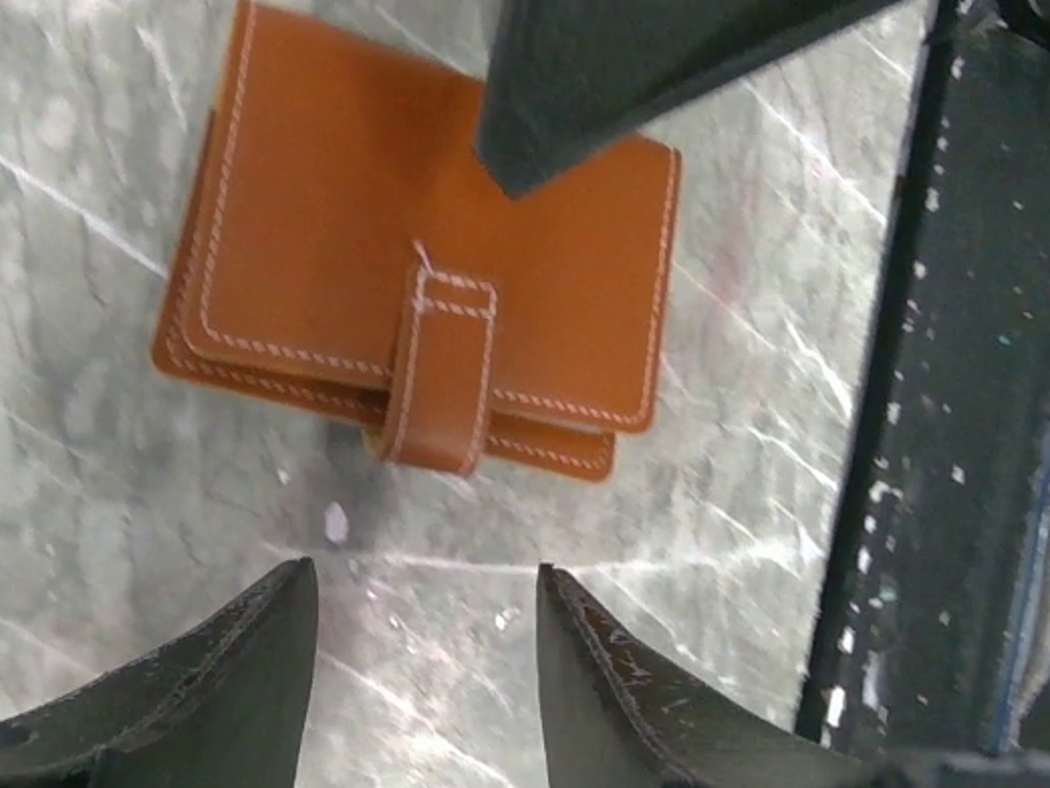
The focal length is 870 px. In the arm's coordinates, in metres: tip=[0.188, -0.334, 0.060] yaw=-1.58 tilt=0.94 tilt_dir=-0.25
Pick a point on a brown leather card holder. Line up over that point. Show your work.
Brown leather card holder: pixel (436, 311)
Spot straight below the gripper: (366, 563)
Error right in the image ≈ 0.010 m
Error up in the image ≈ 0.053 m
Image right, in the arm's axes = (cos(yaw), sin(yaw)) = (cos(-1.58), sin(-1.58)) = (-0.009, -1.000)
Image up, in the arm's axes = (-sin(yaw), cos(yaw)) = (1.000, -0.009)
Move = error right × image right + error up × image up = 0.010 × (-0.009, -1.000) + 0.053 × (1.000, -0.009) = (0.053, -0.010) m
Goal = tip + move = (0.188, -0.334) + (0.053, -0.010) = (0.241, -0.344) m
Length of the move = √(0.053² + (-0.010)²) = 0.054 m
Lined up before the move (within 0.02 m)? 0.054 ≥ 0.02, so no
